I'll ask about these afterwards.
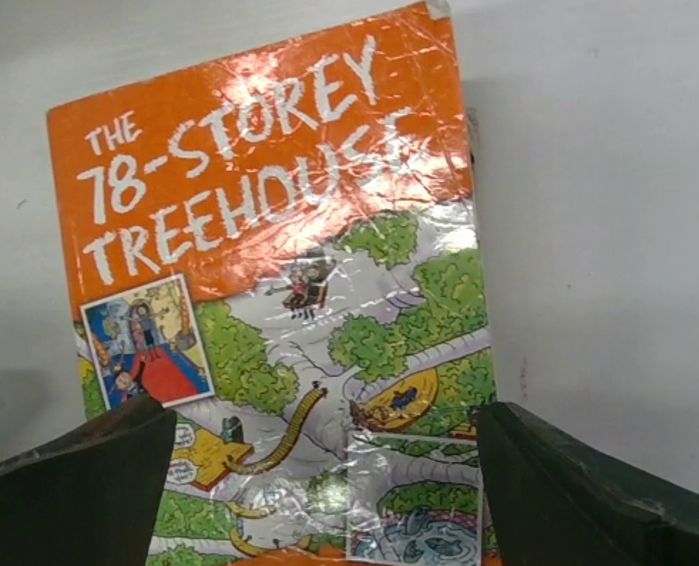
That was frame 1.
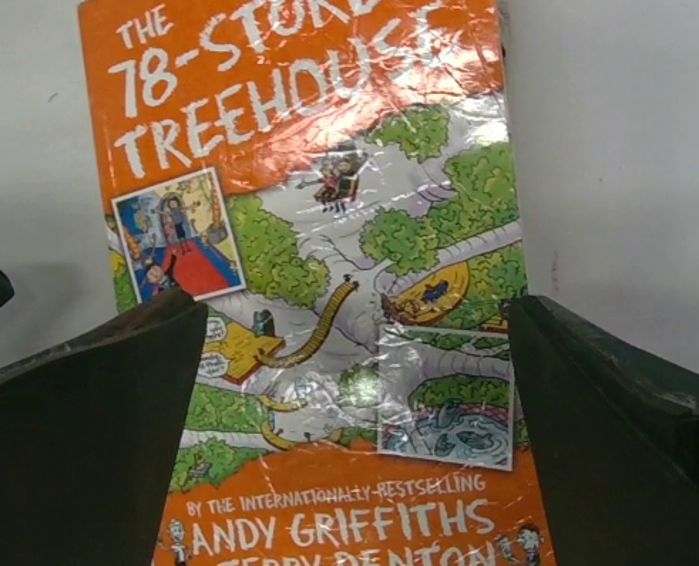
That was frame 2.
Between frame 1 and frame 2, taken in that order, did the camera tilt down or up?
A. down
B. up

A

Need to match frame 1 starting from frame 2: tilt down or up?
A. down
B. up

B

